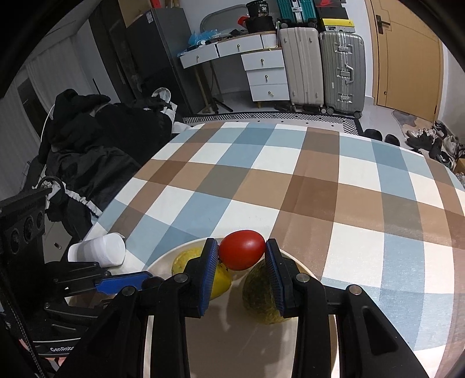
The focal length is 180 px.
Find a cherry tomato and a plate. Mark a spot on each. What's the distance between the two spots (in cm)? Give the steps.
Cherry tomato: pixel (241, 249), depth ≈ 11.5 cm
Plate: pixel (228, 344), depth ≈ 11.7 cm
Difference across the image ≈ 9.2 cm
Depth difference = 11.7 - 11.5 = 0.2 cm
Straight-line distance = √(difference across the image² + depth difference²) = √(9.2² + 0.2²) = 9.2 cm
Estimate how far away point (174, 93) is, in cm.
156.9
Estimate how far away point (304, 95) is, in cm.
126.2
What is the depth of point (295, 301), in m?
0.07
